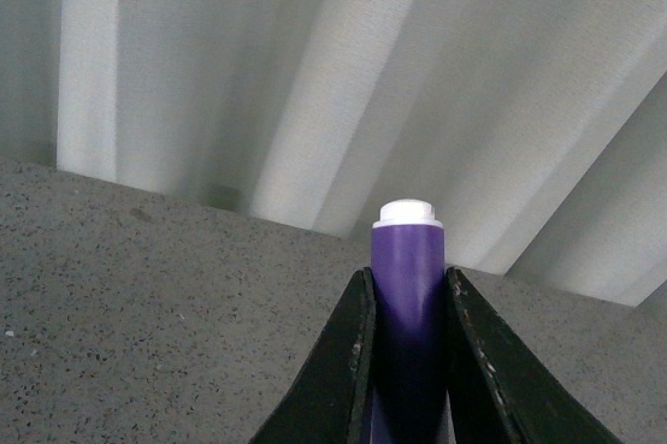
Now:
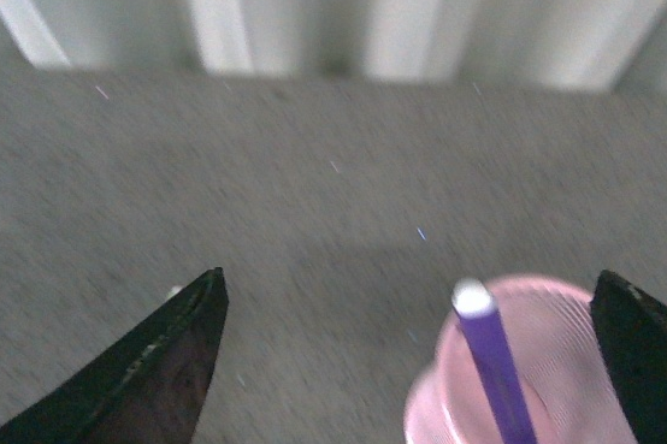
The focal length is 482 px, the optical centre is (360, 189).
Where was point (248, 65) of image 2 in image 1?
[110, 172]
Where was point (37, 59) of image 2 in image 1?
out of view
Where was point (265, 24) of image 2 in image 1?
[142, 129]
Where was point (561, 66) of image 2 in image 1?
[460, 245]
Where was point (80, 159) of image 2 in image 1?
out of view
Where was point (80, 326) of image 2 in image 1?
out of view
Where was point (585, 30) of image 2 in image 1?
[488, 212]
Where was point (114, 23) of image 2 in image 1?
out of view
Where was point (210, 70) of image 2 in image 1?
[60, 167]
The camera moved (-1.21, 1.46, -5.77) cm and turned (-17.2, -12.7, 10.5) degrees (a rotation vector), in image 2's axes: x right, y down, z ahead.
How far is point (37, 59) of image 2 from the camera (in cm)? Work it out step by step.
Same point in image 1: out of view, so can't triangulate
Depth by eye ≈ 40.0 cm
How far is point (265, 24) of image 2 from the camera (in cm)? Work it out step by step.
Same point in image 1: (142, 129)
Lens distortion: small
Without the rotation = (142, 129) rotated by (17.2, 12.7, -10.5) degrees = (230, 15)
Shift in x = 230 − 265 = -35 px
Pixels from centre = 230 − 360 = -130 px
Depth = (focal length × move right − pixels from centre × move ahead) ÷ shift = (482 × (-1.21) − (-130) × (-5.77)) ÷ (-35) = (-583.22 − 750.1) ÷ (-35) = -1333.32 ÷ (-35) = 38.1 cm
